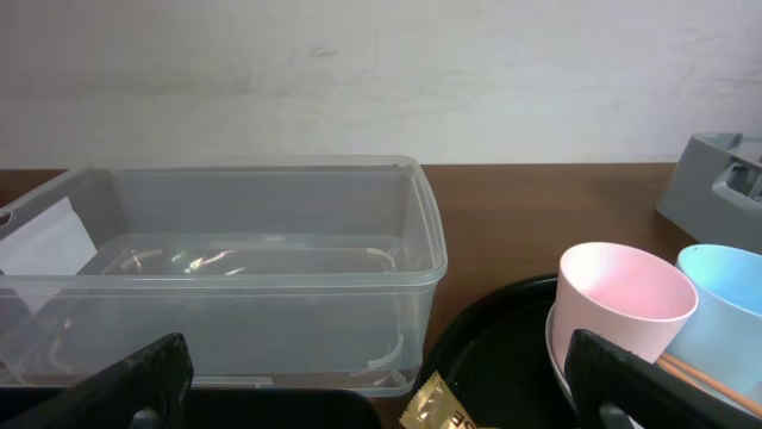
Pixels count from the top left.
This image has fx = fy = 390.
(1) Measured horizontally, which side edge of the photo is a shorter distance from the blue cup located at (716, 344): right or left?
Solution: right
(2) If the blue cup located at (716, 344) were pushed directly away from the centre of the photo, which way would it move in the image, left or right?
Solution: right
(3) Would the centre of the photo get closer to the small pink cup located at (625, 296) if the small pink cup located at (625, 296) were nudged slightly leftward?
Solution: yes
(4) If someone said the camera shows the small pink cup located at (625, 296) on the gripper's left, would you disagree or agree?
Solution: disagree
